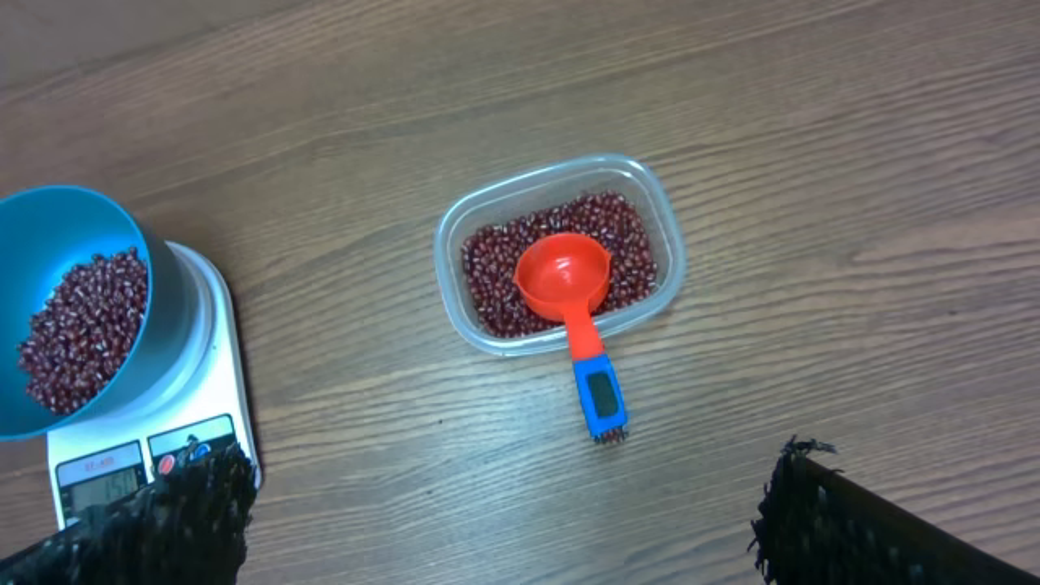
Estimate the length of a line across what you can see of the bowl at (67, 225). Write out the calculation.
Physical span ≈ 15.0 cm
Edges: (98, 194), (98, 415)
Span in the image = 415 - 194 = 221 px
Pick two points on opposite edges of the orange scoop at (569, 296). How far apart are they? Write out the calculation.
Physical span ≈ 5.7 cm
Edges: (524, 294), (603, 299)
Span in the image = √((603 - 524)² + (299 - 294)²) = 79 px
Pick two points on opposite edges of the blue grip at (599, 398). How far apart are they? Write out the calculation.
Physical span ≈ 2.3 cm
Edges: (582, 403), (622, 393)
Span in the image = √((622 - 582)² + (403 - 393)²) = 41 px
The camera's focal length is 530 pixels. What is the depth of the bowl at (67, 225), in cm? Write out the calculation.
Depth = focal length · physical span / span in the image = 530 · 15.0 / 221 = 36.0 cm
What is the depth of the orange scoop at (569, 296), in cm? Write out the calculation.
Depth = focal length · physical span / span in the image = 530 · 5.7 / 79 = 38.2 cm
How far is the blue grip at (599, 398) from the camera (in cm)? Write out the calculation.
Depth = focal length · physical span / span in the image = 530 · 2.3 / 41 = 29.7 cm
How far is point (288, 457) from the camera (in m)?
0.403
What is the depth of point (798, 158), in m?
0.422
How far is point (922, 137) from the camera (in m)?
0.416
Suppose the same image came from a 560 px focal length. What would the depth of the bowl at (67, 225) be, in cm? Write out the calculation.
Depth = focal length · physical span / span in the image = 560 · 15.0 / 221 = 38.0 cm
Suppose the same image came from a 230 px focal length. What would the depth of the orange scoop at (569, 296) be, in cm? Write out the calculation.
Depth = focal length · physical span / span in the image = 230 · 5.7 / 79 = 16.6 cm
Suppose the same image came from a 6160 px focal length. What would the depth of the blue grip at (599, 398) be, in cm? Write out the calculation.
Depth = focal length · physical span / span in the image = 6160 · 2.3 / 41 = 345.6 cm
